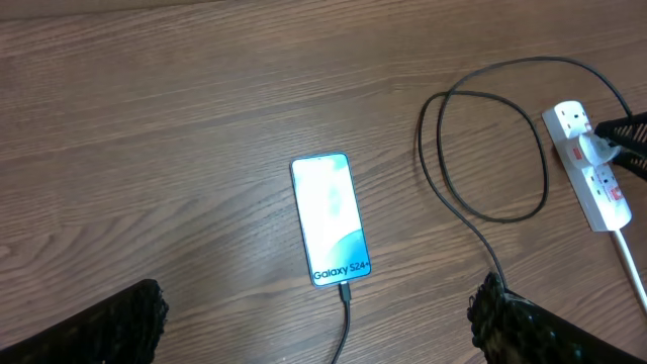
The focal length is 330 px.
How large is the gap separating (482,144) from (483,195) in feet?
0.254

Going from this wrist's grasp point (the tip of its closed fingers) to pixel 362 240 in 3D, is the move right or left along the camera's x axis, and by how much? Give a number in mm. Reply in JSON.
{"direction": "right", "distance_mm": 48}

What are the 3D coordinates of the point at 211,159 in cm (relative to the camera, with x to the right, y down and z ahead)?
(-13.6, -2.8, 39.6)

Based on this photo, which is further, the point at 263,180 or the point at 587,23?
the point at 587,23

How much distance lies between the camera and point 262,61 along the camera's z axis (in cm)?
43.6

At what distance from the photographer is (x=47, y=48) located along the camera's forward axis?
0.378 meters

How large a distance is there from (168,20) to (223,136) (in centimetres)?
17.0

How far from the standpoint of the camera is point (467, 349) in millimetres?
422

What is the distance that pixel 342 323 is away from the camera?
1.288ft

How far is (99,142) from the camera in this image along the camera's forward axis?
1.217 feet

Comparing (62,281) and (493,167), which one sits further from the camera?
(493,167)

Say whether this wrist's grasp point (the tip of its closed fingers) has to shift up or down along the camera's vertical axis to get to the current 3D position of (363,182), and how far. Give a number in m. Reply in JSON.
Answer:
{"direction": "up", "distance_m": 0.034}

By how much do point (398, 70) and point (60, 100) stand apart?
43.2cm

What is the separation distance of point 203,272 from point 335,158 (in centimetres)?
20.8

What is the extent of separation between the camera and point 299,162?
1.353ft

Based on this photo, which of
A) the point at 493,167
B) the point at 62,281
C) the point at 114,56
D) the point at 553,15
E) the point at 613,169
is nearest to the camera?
the point at 62,281

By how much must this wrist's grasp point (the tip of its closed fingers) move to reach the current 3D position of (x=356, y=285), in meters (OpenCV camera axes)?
(0.040, 0.094, 0.310)

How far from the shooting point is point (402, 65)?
1.597 feet

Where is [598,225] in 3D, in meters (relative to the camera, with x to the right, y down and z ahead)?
(0.418, 0.065, 0.495)

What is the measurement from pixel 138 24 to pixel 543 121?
1.994 ft

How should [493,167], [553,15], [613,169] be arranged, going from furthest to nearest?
[553,15]
[613,169]
[493,167]

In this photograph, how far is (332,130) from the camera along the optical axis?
440mm

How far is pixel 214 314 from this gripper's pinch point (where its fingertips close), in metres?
0.314

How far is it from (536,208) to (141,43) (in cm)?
59.2

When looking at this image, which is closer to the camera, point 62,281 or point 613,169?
point 62,281

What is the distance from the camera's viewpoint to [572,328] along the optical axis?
0.068 metres

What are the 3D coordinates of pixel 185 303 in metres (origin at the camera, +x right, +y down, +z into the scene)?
(-0.152, 0.132, 0.358)
